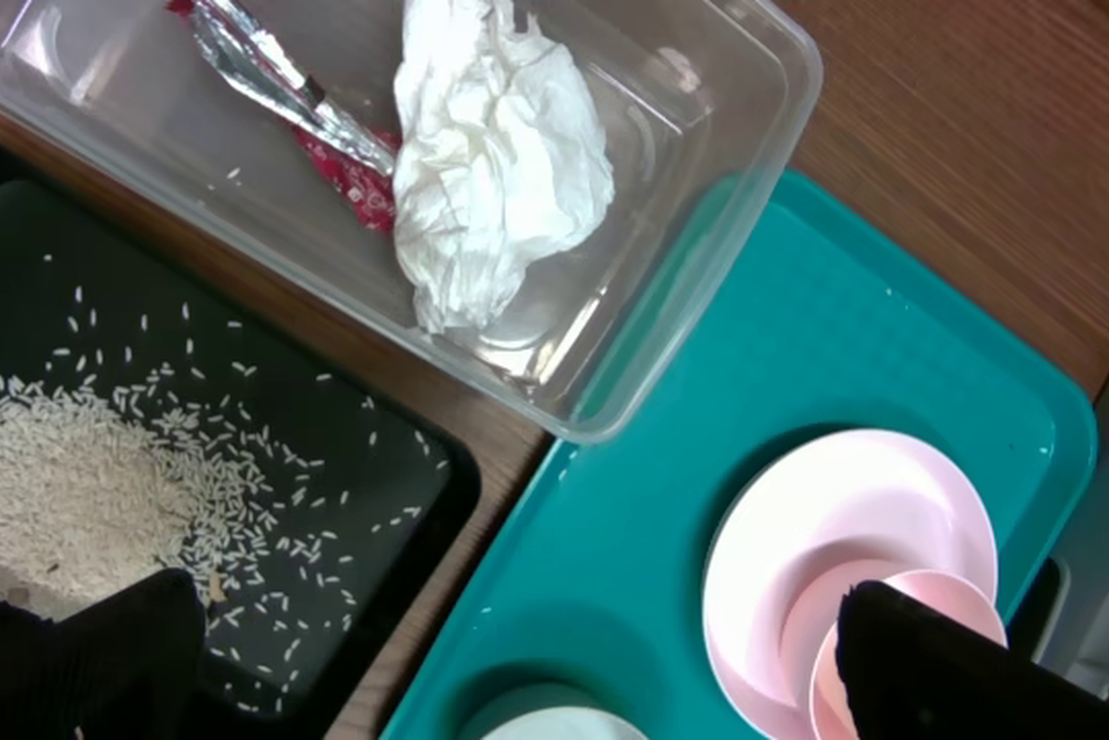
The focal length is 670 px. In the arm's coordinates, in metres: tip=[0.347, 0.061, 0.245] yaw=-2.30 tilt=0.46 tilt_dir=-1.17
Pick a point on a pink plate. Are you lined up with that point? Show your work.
Pink plate: at (865, 496)
Going straight down, the gripper lands at: (420, 416)
Offset right in the picture ≈ 0.255 m
Offset up in the picture ≈ -0.047 m
Picture right, in the arm's axes = (cos(yaw), sin(yaw)) = (cos(-2.30), sin(-2.30)) = (-0.666, -0.746)
Picture up, in the arm's axes = (-sin(yaw), cos(yaw)) = (0.746, -0.666)
Move = offset right · picture right + offset up · picture up = 0.255 · (-0.666, -0.746) + (-0.047) · (0.746, -0.666) = (-0.205, -0.159) m
Target = tip + move = (0.347, 0.061) + (-0.205, -0.159) = (0.142, -0.098) m
Length of the move = √((-0.205)² + (-0.159)²) = 0.259 m
Lined up (within 0.02 m)? 0.259 ≥ 0.02, so no
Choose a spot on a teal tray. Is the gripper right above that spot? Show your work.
Teal tray: at (838, 342)
Going straight down, the gripper lands at: (420, 416)
Offset right in the picture ≈ 0.239 m
Offset up in the picture ≈ 0.042 m
Picture right, in the arm's axes = (cos(yaw), sin(yaw)) = (cos(-2.30), sin(-2.30)) = (-0.666, -0.746)
Picture up, in the arm's axes = (-sin(yaw), cos(yaw)) = (0.746, -0.666)
Move = offset right · picture right + offset up · picture up = 0.239 · (-0.666, -0.746) + 0.042 · (0.746, -0.666) = (-0.128, -0.206) m
Target = tip + move = (0.347, 0.061) + (-0.128, -0.206) = (0.219, -0.145) m
Length of the move = √((-0.128)² + (-0.206)²) = 0.243 m
Lined up (within 0.02 m)? 0.243 ≥ 0.02, so no
